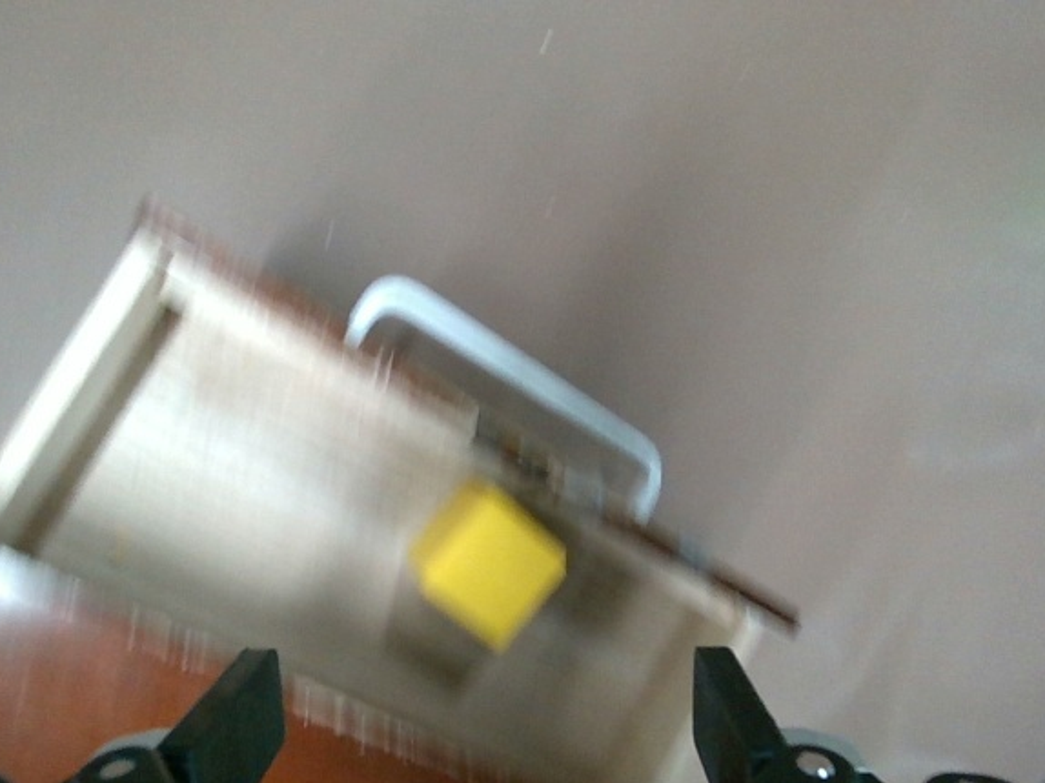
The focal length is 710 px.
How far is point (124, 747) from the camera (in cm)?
11.7
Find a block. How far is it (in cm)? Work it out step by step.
Position in the image: (490, 563)
Endpoints: (434, 519), (537, 608)
Size in pixels = √((537 − 434)² + (608 − 519)²) = 136 px
Real size ≈ 6.5 cm
Distance = focal length × real size / size in pixels = 710 × 6.5 / 136 = 33.9 cm
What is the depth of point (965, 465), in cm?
58.7
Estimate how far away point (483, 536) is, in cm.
32.2
